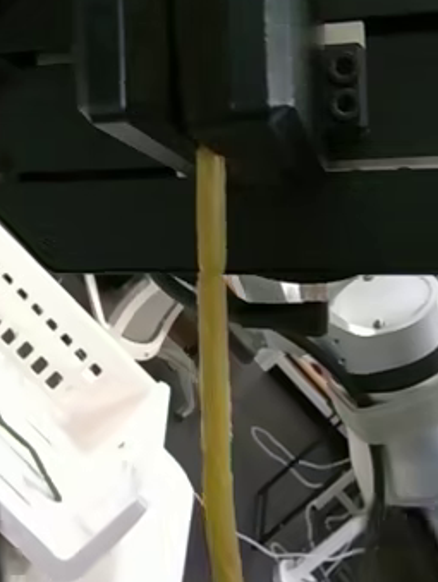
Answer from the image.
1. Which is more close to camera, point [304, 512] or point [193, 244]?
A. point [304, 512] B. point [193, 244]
B. point [193, 244]
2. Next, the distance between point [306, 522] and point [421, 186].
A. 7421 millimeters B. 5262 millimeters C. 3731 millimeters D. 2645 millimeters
C. 3731 millimeters
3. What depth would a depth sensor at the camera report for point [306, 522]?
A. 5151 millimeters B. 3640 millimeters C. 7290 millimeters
B. 3640 millimeters
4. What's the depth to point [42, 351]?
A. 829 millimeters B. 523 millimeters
A. 829 millimeters
